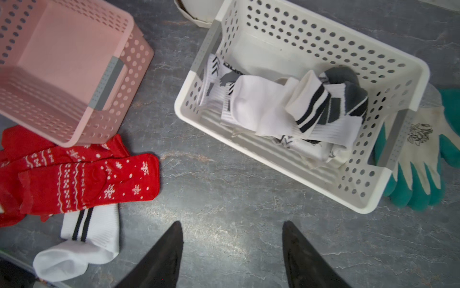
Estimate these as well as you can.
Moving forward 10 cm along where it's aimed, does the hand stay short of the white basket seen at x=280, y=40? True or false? true
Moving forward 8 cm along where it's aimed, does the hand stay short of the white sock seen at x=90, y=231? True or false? true
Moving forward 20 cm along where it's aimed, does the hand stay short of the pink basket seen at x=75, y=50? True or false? true
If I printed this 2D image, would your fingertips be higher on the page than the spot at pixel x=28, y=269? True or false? True.
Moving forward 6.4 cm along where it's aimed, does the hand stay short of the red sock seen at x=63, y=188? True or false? true
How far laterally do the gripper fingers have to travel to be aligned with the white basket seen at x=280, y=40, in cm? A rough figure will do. I'd say 9 cm right.
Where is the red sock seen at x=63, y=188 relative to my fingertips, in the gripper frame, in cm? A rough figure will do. The TCP reaches the red sock seen at x=63, y=188 after a tool-frame translation of 30 cm left, 11 cm down and 16 cm forward.
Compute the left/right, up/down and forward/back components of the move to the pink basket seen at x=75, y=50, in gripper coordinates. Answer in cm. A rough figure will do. Measured from the fingertips in the end effector's frame, the pink basket seen at x=75, y=50 lies 32 cm left, 9 cm up and 30 cm forward.
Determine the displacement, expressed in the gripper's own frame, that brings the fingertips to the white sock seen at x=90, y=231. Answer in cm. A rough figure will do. In the gripper's frame, the offset from the fingertips to the white sock seen at x=90, y=231 is 26 cm left, 18 cm down and 13 cm forward.
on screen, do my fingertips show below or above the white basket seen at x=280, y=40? The fingertips appear below the white basket seen at x=280, y=40 in the image.
